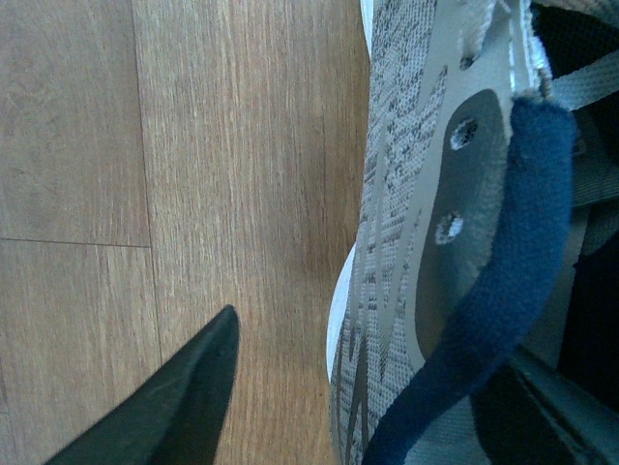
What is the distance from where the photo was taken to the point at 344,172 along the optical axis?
0.520 feet

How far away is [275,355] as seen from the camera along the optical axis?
18.2 centimetres

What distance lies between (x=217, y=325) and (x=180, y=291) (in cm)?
10.3

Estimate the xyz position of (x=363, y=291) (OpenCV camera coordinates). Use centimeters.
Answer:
(1.3, 1.3, 9.5)

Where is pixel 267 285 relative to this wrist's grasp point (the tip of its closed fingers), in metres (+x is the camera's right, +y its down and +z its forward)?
(-0.028, 0.000, 0.074)

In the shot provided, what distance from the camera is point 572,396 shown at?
0.220ft

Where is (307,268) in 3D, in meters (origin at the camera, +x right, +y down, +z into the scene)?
(-0.001, 0.014, 0.170)

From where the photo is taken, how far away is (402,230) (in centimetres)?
7.5

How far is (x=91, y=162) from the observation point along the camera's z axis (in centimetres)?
18.0

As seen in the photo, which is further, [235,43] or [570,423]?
[235,43]

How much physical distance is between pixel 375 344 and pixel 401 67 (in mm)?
63

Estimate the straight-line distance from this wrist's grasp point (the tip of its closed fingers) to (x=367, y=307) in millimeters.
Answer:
13

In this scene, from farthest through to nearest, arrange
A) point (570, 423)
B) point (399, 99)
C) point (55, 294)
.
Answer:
point (55, 294) → point (399, 99) → point (570, 423)

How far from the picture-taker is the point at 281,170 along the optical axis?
0.163 metres

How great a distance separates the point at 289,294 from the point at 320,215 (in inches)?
1.54

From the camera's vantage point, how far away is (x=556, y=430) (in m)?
0.062

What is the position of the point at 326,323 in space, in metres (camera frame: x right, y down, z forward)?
(0.008, 0.038, 0.174)

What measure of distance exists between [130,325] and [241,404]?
69 millimetres

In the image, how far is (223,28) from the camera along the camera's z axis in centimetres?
15.7

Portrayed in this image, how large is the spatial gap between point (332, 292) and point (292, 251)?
25 mm

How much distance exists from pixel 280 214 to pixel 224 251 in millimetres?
32

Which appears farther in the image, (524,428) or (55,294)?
(55,294)

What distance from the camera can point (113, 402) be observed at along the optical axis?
20.7cm

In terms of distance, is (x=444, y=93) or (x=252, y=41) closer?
(x=444, y=93)

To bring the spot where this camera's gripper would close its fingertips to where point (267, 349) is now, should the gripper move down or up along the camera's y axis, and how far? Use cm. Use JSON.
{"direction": "down", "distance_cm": 3.1}

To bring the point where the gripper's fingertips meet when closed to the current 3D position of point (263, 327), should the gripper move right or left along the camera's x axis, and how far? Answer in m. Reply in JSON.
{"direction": "left", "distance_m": 0.030}

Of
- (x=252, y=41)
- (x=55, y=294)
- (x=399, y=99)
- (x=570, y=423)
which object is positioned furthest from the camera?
(x=55, y=294)
